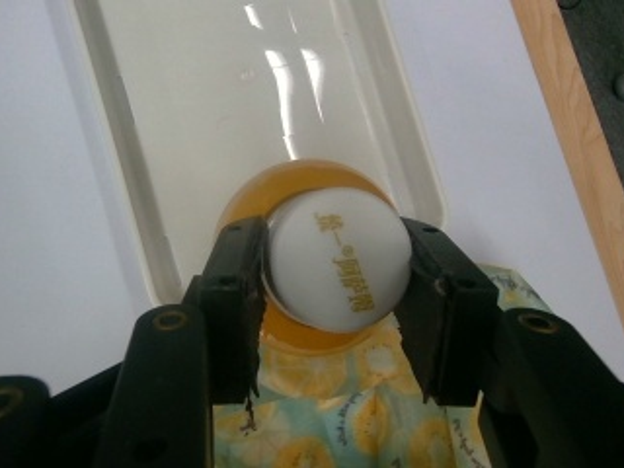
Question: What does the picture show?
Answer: A black gripper holds the white cap of an orange bottle, with a cream tray and a patterned item with yellow fruit-like prints nearby.

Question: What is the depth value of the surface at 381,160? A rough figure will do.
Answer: Its depth is about 332 millimeters.

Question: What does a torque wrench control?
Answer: How tightly a bolt is turned

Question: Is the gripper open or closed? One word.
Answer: Closed

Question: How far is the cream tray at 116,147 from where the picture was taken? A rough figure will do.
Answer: It's roughly 257 millimeters from the lens.

